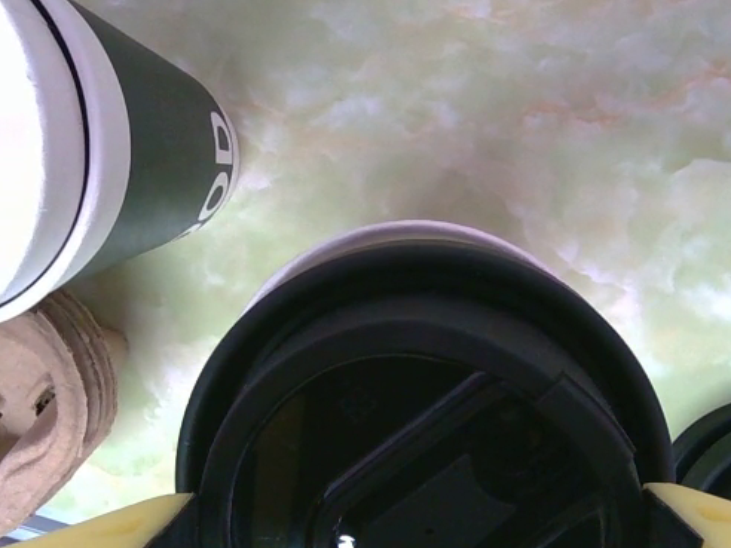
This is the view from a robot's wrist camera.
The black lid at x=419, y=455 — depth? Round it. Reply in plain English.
The black lid at x=419, y=455 sits about 3 inches away.

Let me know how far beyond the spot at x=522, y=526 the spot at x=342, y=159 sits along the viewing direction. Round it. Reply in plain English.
6 inches.

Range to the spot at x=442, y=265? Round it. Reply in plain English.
About 4 inches.

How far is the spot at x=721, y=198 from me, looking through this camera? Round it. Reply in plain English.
8 inches from the camera.

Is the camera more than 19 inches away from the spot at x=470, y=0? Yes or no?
no

